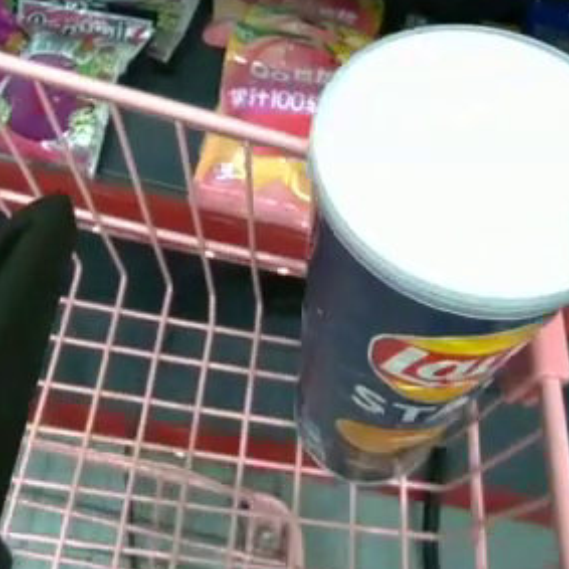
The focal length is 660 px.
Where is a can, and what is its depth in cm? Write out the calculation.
Pixel: (475, 133)
Edges: (312, 127), (530, 339)
Size in pixels = sqrt((530 - 312)**2 + (339 - 127)**2) = 304 px
True size ~ 6.5 cm
Depth = focal length * true size / size in pixels = 660 * 6.5 / 304 = 14.1 cm
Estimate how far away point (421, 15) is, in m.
0.60
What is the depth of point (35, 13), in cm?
49.8
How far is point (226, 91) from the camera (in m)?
0.51
